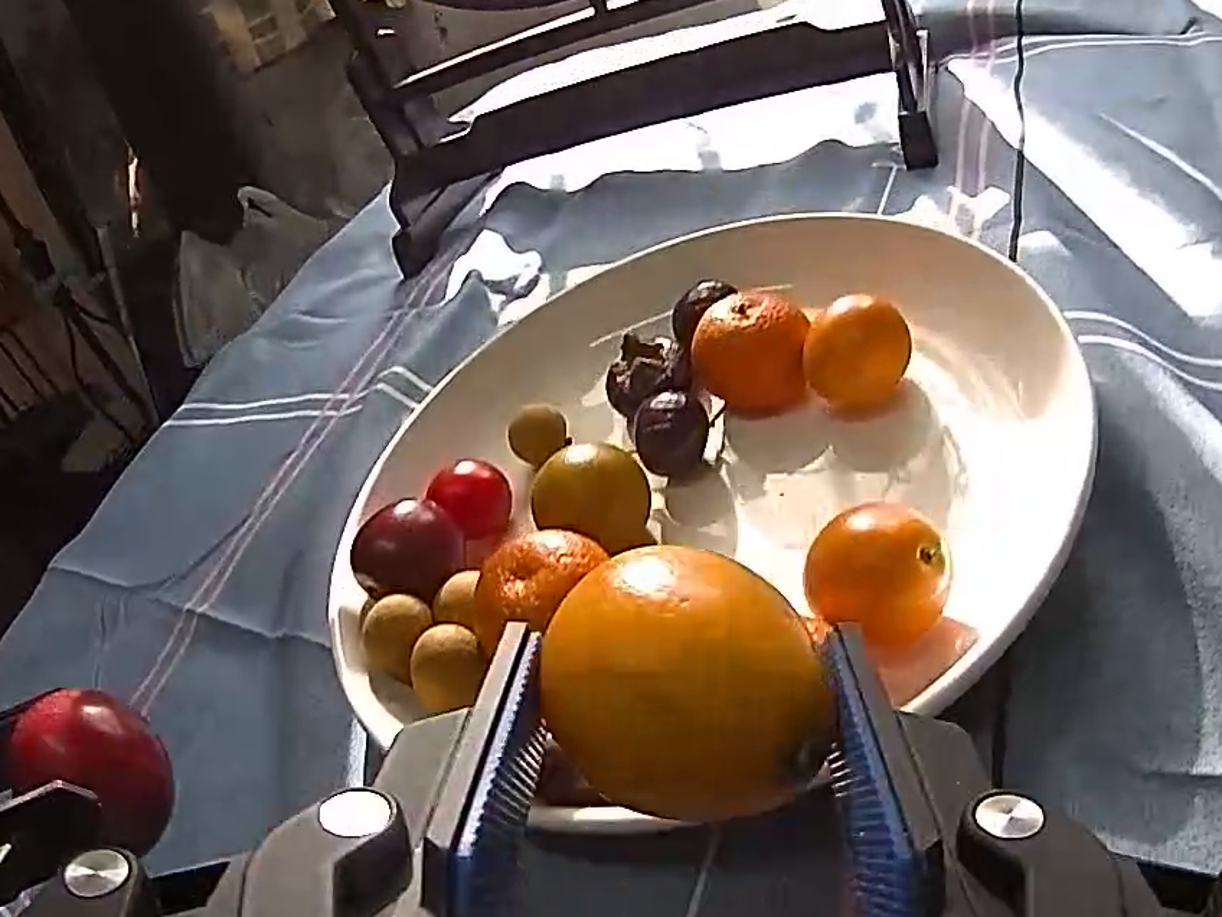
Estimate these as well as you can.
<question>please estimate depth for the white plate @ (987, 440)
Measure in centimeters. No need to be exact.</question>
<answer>26 cm</answer>
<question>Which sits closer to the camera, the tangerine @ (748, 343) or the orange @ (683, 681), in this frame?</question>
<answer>the orange</answer>
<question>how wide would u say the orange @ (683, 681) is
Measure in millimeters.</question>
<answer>37 mm</answer>
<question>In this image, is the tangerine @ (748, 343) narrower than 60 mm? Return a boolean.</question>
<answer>true</answer>
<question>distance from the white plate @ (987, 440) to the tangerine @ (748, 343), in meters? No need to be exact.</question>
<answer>0.09 m</answer>
